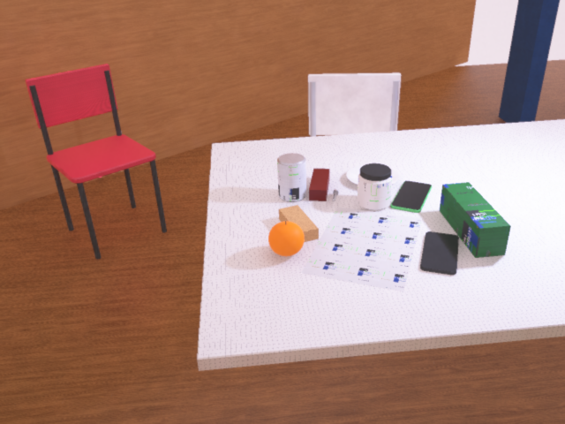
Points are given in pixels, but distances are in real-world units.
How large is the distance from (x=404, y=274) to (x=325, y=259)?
0.170 metres

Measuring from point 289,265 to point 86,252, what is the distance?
1.929 m

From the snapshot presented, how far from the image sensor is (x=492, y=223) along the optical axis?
109.3cm

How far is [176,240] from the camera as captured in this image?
110.52 inches

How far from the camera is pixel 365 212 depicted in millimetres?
1303

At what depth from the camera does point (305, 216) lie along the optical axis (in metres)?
1.236

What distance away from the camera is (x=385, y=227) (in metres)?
1.237

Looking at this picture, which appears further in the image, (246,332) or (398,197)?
(398,197)

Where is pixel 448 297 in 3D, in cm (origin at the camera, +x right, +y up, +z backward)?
(31.7, -16.3, -100.6)

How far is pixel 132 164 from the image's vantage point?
2.603 meters

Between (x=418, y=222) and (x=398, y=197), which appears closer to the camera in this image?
(x=418, y=222)

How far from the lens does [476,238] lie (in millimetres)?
1100

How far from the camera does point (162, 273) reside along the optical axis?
255.1cm

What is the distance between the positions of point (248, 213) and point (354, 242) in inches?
11.43

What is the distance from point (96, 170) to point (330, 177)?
1.461 metres

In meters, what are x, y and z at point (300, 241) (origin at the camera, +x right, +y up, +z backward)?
(0.039, -0.063, -1.118)

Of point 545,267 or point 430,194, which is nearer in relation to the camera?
point 545,267

